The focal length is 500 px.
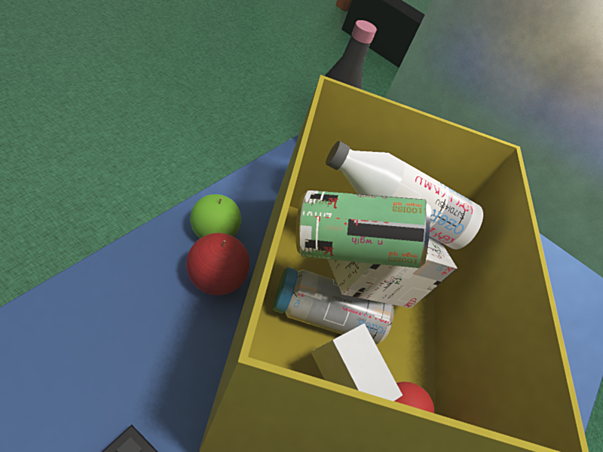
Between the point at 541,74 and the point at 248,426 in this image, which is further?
the point at 541,74

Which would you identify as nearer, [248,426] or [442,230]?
[248,426]

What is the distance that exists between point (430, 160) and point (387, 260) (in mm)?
230

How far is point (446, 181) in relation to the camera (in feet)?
2.17

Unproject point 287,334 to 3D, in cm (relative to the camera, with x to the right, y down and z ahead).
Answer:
(-1.7, 13.1, 59.9)

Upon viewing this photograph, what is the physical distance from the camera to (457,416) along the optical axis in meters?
0.54

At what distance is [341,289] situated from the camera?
0.55 metres

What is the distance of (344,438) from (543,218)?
860 mm

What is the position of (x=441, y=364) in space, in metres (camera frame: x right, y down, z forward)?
(0.173, 0.172, 0.614)

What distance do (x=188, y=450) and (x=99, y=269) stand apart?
0.23m

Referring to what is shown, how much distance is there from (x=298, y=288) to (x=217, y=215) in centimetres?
13.9

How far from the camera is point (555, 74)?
3.024 ft

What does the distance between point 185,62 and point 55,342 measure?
1903 millimetres

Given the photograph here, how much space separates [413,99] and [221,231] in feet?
2.23

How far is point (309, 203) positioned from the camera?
0.47m

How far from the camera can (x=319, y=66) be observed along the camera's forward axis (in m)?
2.50

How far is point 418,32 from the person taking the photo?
104.2 centimetres

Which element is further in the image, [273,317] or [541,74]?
[541,74]

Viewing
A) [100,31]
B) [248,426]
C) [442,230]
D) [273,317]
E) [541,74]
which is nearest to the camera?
[248,426]

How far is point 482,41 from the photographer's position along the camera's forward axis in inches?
38.28

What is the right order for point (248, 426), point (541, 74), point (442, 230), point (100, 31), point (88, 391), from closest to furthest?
1. point (248, 426)
2. point (88, 391)
3. point (442, 230)
4. point (541, 74)
5. point (100, 31)

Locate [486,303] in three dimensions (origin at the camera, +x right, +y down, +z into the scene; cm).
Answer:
(20.7, 8.6, 55.5)

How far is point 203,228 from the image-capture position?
2.037ft
